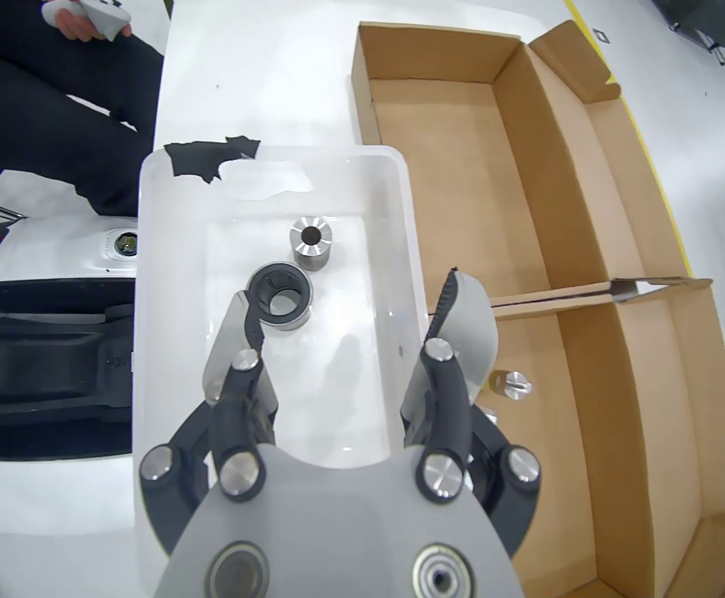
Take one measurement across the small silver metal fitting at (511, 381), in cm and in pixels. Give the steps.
True size ≈ 2.5 cm
Edge pixels: (506, 397), (515, 371)
Size in the image = √((515 − 506)² + (397 − 371)²) = 28 px
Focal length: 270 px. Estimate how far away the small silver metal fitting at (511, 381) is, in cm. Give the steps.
Depth = focal length × true size / size in the image = 270 × 2.5 / 28 = 24.1 cm
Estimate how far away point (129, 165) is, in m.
0.456
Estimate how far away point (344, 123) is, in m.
0.329
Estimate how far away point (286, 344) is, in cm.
26.8
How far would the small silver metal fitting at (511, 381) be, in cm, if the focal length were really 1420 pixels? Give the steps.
Depth = focal length × true size / size in the image = 1420 × 2.5 / 28 = 126.8 cm
